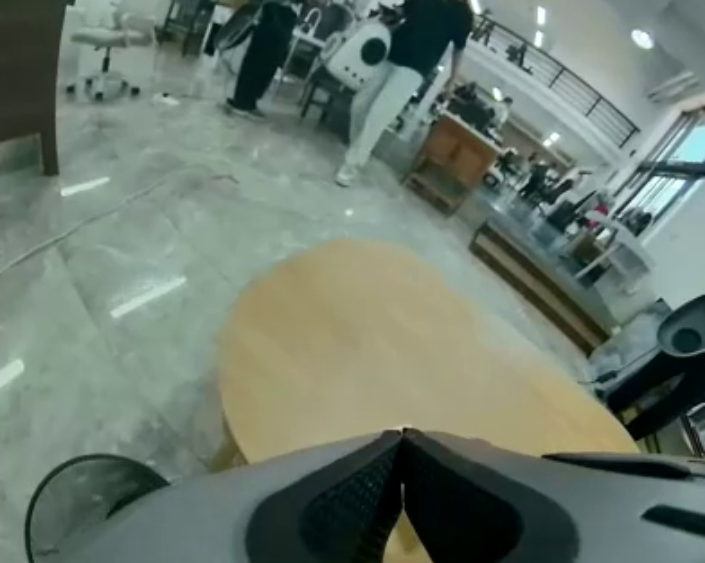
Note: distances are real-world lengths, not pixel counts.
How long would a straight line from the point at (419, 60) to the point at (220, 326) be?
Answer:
The point at (220, 326) lies at a distance from the point at (419, 60) of about 188.7 centimeters.
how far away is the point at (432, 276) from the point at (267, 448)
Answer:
The point at (432, 276) lies at a distance from the point at (267, 448) of about 42.5 centimeters.
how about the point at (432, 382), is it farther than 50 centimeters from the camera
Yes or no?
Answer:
no
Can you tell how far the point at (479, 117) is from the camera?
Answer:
The camera sees the point at (479, 117) at a depth of 275.1 centimeters.
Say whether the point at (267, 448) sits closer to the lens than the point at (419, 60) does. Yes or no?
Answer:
yes
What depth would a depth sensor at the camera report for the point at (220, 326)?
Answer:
The point at (220, 326) lies at roughly 75.0 centimeters from the camera.
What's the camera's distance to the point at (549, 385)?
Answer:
In camera coordinates, the point at (549, 385) has a depth of 43.0 centimeters.
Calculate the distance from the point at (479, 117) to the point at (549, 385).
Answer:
A straight line from the point at (479, 117) to the point at (549, 385) would be 335.5 centimeters long.
